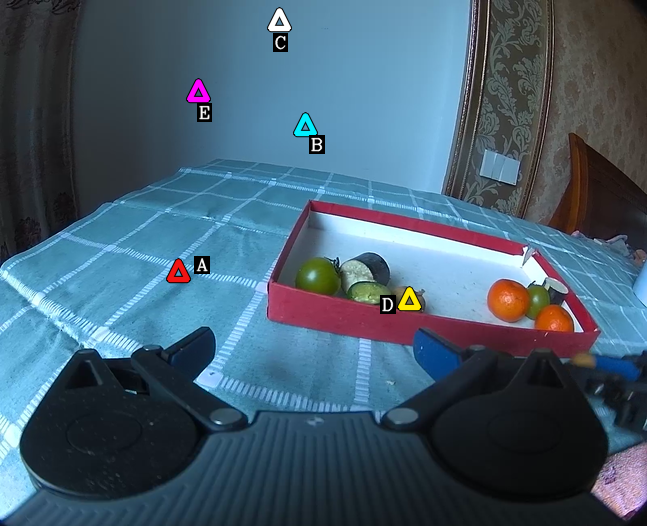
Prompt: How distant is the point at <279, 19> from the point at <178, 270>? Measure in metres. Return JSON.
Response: {"result_m": 0.778}

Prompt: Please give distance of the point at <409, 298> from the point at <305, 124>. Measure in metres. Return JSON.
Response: {"result_m": 0.711}

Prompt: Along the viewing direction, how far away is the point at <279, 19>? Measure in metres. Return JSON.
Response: {"result_m": 0.641}

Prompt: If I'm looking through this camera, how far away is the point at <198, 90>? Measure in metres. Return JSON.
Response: {"result_m": 0.711}

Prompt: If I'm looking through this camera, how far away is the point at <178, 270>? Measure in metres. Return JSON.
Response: {"result_m": 0.251}

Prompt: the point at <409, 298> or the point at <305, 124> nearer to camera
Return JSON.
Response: {"result": "point at <409, 298>"}

